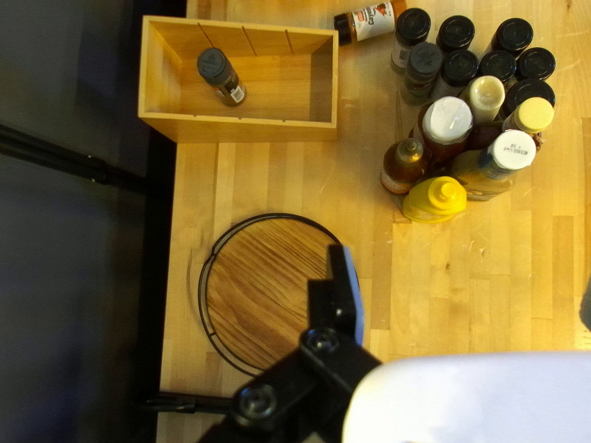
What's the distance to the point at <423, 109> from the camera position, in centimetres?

It's 55.5 centimetres away.

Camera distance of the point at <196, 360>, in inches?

About 26.7 inches.

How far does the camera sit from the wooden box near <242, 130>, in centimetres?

The wooden box near <242, 130> sits about 63.3 centimetres away.

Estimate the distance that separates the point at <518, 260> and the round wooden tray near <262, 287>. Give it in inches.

Looks like 14.9 inches.

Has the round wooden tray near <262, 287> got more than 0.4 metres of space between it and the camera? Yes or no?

Yes

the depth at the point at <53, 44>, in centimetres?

Roughly 66.3 centimetres.

